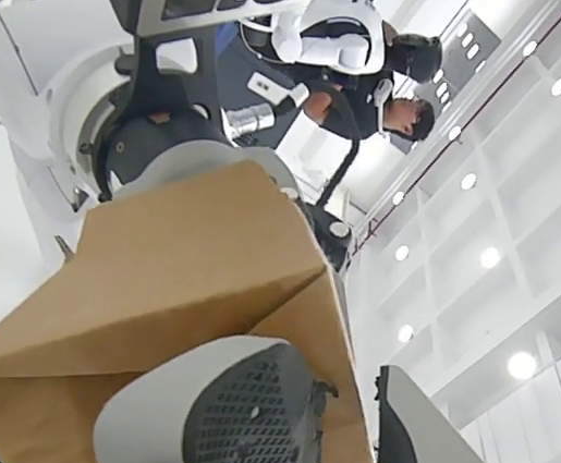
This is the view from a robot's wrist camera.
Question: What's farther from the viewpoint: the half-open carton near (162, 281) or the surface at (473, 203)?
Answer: I think the surface at (473, 203).

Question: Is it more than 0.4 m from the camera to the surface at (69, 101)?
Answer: no

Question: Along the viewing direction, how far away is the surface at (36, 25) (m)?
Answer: Roughly 0.30 m.

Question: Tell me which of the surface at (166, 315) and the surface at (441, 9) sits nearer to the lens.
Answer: Going with the surface at (166, 315).

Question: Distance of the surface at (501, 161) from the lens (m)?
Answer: Depth: 7.50 m.

